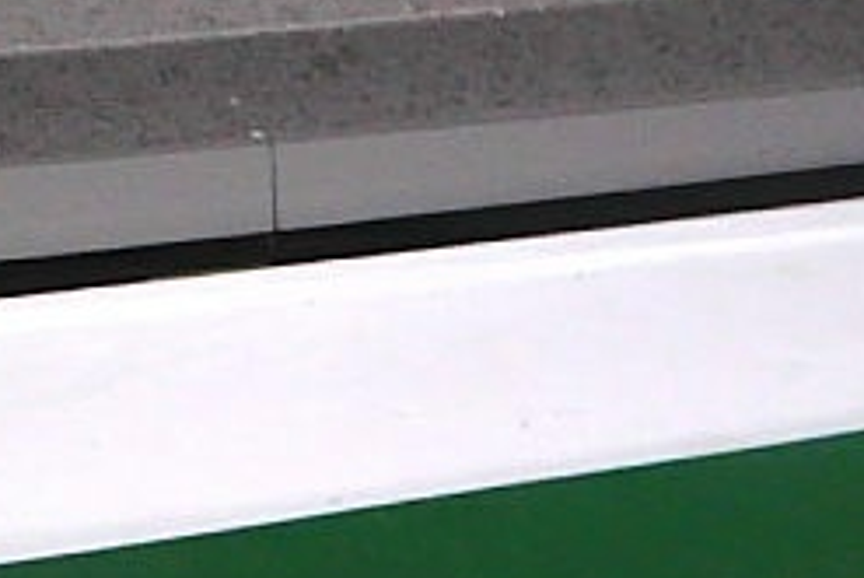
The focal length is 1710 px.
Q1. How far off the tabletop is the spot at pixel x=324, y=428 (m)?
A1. It's 0.000 metres up.

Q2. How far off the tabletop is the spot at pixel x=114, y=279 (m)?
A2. It's 0.000 metres up.

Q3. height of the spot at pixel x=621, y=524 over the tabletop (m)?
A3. Its height is 0.067 metres.

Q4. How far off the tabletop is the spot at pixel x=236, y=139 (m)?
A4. It's 0.054 metres up.

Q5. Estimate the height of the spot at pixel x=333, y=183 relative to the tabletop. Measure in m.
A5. It's 0.027 metres up.

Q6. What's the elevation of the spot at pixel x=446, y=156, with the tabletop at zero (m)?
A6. It's 0.034 metres up.

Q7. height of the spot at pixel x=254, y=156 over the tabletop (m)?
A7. Its height is 0.041 metres.

